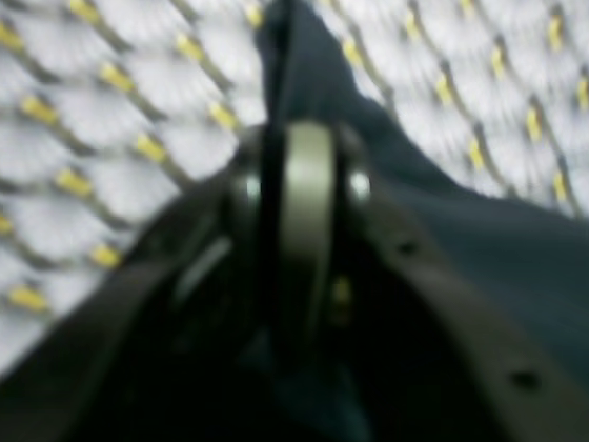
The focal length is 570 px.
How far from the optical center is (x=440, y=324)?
0.074 m

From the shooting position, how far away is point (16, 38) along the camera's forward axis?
198 mm

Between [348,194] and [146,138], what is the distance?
0.124 m

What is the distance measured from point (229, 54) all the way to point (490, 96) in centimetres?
10.7

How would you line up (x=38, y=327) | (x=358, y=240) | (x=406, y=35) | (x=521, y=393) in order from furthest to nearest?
(x=406, y=35), (x=38, y=327), (x=358, y=240), (x=521, y=393)

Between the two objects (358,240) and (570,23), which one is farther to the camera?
(570,23)

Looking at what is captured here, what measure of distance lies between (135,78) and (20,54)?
0.040 m

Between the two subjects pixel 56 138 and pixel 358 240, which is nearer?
pixel 358 240

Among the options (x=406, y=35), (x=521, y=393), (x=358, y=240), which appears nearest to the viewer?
(x=521, y=393)

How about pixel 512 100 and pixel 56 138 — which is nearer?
pixel 56 138

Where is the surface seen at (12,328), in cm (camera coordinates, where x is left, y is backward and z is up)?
(9.2, -18.6, -3.5)

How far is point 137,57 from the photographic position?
207 millimetres

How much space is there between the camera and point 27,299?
0.188m

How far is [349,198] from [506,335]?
0.124 ft

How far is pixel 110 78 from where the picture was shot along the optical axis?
0.670ft

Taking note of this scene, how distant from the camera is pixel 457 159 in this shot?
0.224m

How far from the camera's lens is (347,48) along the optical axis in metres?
0.225

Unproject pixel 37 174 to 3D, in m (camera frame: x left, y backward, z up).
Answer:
(0.088, -0.194, 0.016)

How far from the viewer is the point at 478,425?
0.064 m

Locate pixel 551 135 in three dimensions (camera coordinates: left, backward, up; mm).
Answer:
(-106, -236, 36)

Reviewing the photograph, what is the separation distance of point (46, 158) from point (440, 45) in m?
0.159

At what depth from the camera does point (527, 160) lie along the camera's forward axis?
9.08 inches

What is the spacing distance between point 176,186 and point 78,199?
0.034 meters
